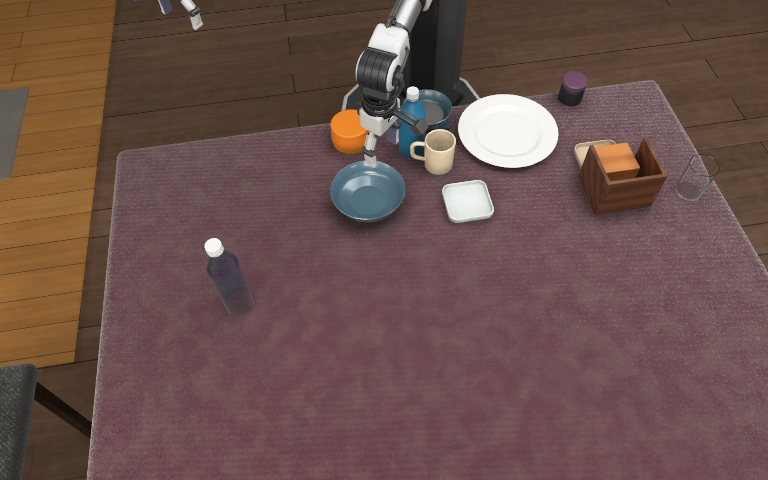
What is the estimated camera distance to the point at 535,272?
4.653ft

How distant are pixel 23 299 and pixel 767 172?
290.7cm

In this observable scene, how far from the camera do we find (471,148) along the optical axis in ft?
5.267

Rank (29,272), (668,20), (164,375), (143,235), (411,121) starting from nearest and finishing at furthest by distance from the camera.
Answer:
(411,121) < (164,375) < (143,235) < (29,272) < (668,20)

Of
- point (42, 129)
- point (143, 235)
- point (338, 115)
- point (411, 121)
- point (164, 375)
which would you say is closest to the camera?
point (411, 121)

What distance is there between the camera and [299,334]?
4.414 ft

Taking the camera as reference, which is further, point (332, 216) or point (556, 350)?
point (332, 216)

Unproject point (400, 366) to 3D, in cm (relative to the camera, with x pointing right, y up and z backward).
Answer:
(3.4, -26.3, -130.1)

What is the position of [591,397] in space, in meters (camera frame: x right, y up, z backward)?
(0.416, -0.316, -1.256)

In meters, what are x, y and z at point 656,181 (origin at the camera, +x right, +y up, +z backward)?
(0.618, 0.133, -1.421)

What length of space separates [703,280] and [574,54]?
182.8 centimetres

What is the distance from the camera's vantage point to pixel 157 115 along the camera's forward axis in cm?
277.7

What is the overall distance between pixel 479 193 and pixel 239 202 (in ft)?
1.942

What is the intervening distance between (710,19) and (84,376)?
3170mm

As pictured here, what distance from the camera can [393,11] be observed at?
3.825 ft

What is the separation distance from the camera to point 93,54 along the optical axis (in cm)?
299.9

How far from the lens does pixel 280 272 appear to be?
4.698ft

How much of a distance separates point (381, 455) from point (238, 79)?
2155 millimetres

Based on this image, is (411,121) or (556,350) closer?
(411,121)

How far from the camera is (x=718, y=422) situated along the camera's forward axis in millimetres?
1223

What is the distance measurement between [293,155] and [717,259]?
1049 millimetres

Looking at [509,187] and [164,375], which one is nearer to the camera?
[164,375]

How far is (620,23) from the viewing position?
10.033 ft
